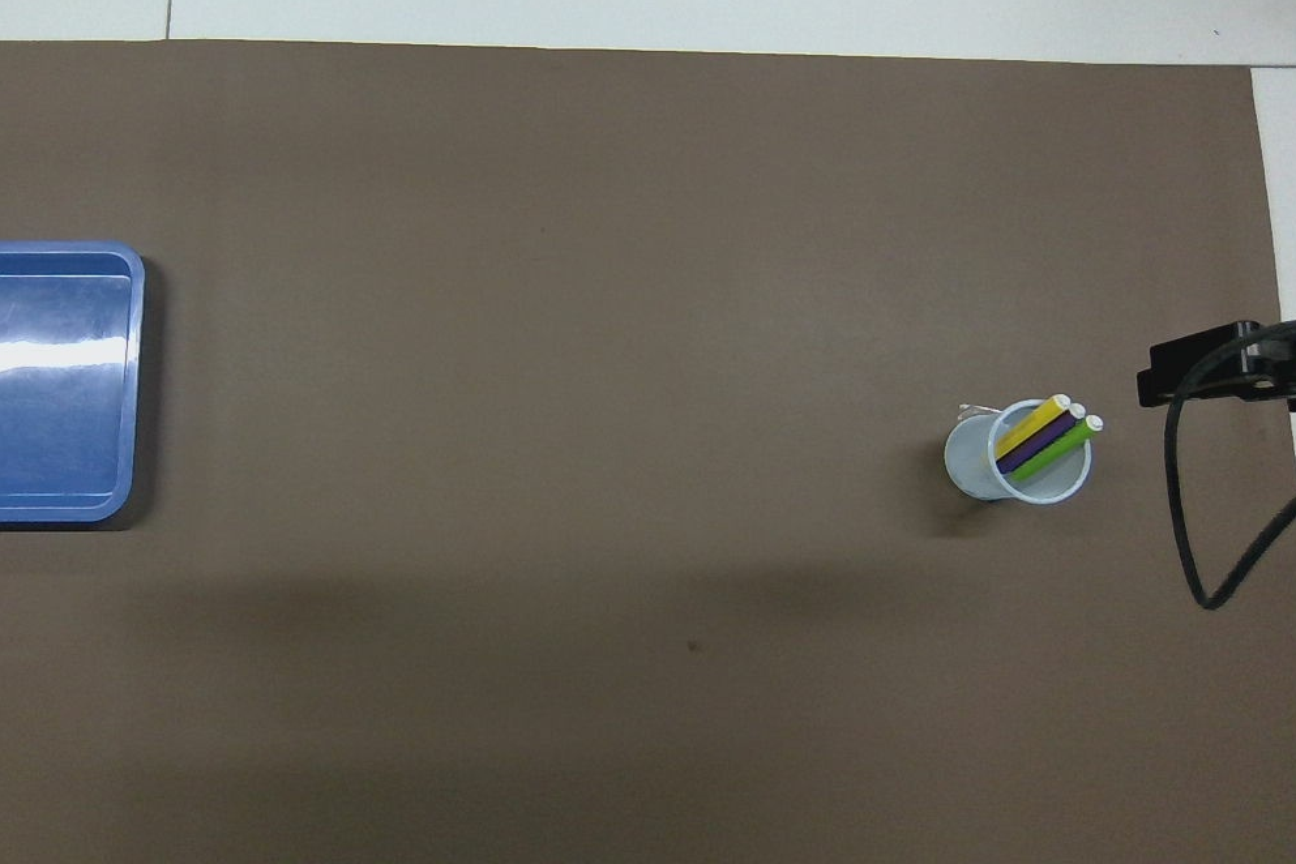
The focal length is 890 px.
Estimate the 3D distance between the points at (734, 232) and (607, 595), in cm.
38.6
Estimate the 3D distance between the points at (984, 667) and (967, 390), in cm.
26.6
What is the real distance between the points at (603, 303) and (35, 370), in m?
0.562
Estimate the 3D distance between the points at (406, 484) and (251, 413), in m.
0.170
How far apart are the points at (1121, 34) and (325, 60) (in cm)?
83.7
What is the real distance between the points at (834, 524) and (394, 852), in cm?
51.4
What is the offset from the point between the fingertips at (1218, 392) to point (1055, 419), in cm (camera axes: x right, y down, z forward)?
4.3, 2.3, 24.4
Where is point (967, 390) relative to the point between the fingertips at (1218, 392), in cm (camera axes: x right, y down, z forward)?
1.8, -0.2, 35.2
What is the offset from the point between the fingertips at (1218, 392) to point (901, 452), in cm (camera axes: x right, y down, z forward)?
-5.0, 5.8, 34.7
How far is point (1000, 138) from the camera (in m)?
0.930
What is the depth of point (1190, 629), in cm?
85.5
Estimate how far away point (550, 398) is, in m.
0.886
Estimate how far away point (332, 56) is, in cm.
92.6
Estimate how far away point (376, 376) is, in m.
0.885
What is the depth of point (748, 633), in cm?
85.3
